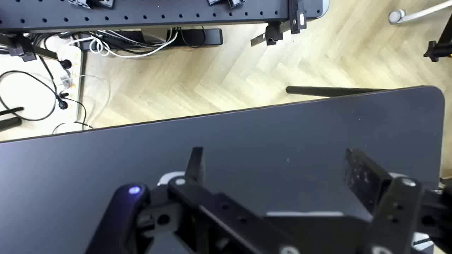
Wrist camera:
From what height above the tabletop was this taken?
The camera is at 500 mm.
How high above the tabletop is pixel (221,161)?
It's 0 mm up.
